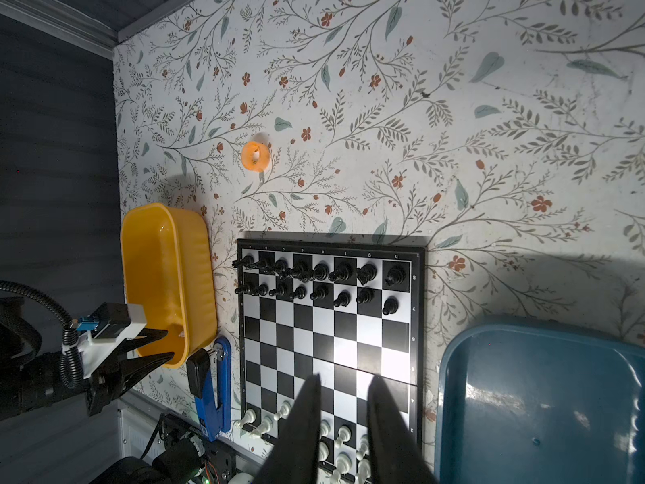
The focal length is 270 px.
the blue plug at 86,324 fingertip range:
14.5 inches
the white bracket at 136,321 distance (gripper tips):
14.4 inches
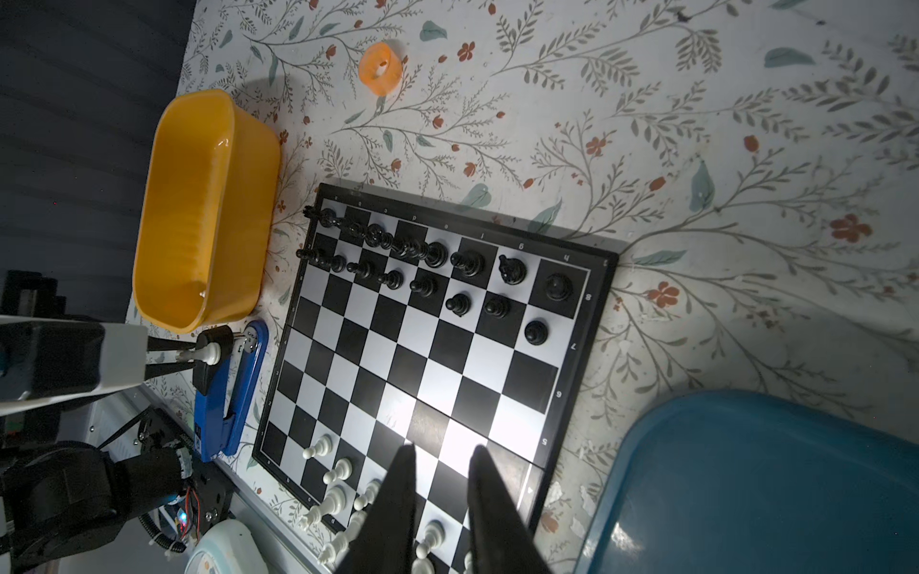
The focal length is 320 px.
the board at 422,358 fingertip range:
6.6 inches
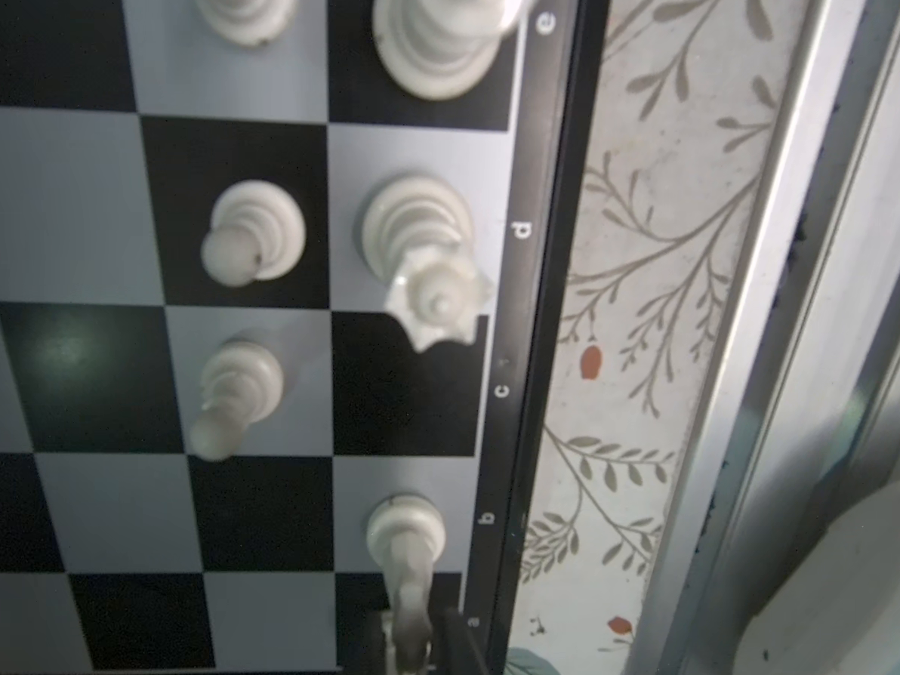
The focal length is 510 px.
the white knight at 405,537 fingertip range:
0.8 inches
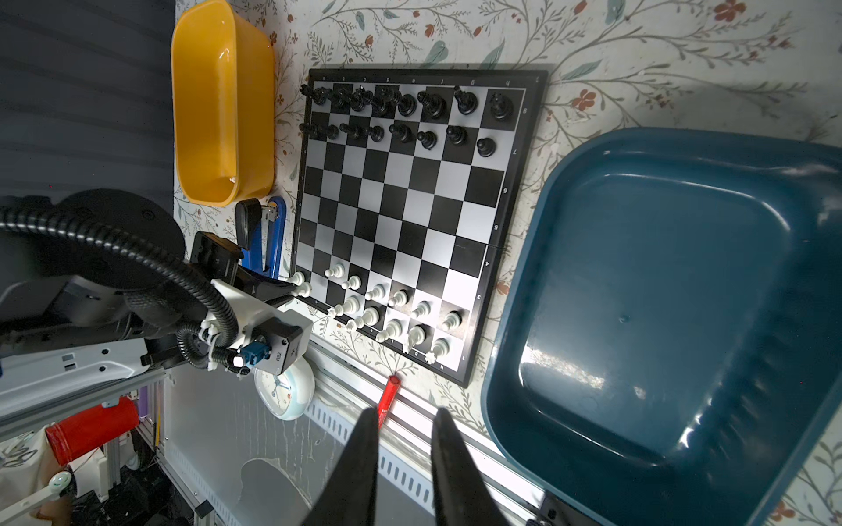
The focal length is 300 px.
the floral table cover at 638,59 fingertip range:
11.4 inches
